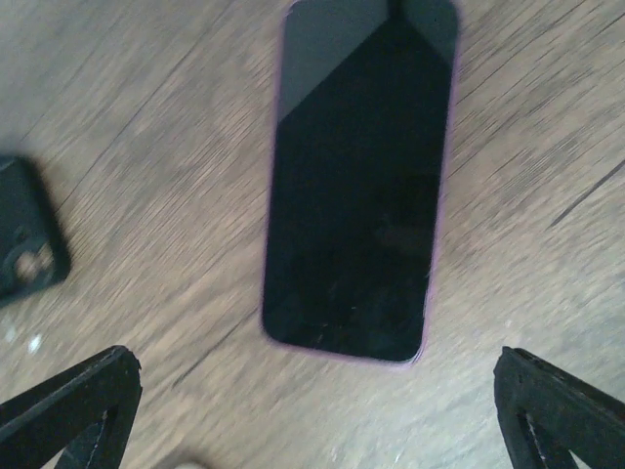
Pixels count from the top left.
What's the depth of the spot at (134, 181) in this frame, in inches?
Maybe 7.6in.
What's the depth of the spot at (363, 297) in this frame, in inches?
Maybe 6.5in.
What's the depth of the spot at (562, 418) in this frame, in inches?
Maybe 2.7in.
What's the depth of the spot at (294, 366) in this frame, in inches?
Maybe 7.1in.
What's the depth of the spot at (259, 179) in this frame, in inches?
Maybe 6.9in.
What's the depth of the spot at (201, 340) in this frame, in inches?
Maybe 7.6in.
